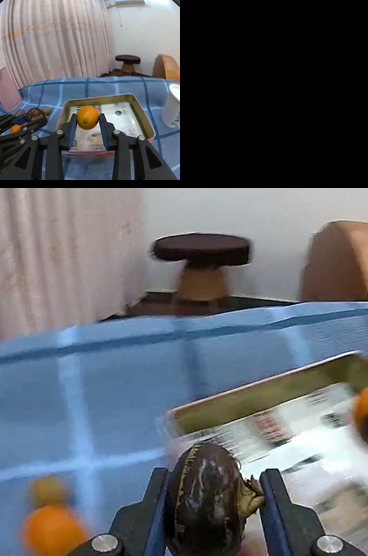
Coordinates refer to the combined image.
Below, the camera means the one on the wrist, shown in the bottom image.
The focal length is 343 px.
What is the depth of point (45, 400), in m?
0.259
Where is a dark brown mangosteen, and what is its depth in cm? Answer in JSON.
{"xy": [207, 509], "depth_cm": 9.7}
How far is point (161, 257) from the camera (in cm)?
187.0
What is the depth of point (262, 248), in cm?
234.5
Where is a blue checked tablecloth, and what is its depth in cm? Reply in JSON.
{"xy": [15, 408], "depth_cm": 25.0}
